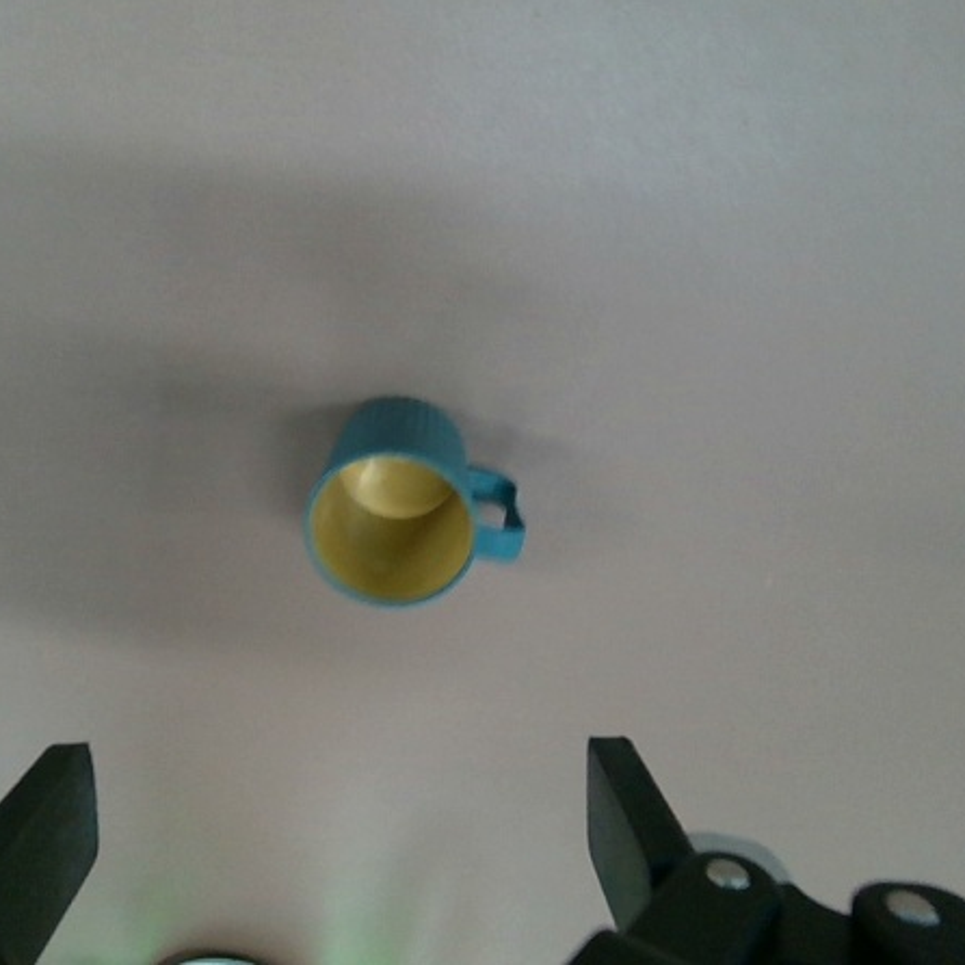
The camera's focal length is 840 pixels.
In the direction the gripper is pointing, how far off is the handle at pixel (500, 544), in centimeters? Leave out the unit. 25.8
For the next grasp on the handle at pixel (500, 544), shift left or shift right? right
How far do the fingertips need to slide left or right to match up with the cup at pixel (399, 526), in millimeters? 15 to the right
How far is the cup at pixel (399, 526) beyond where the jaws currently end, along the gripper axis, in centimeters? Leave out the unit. 31.8
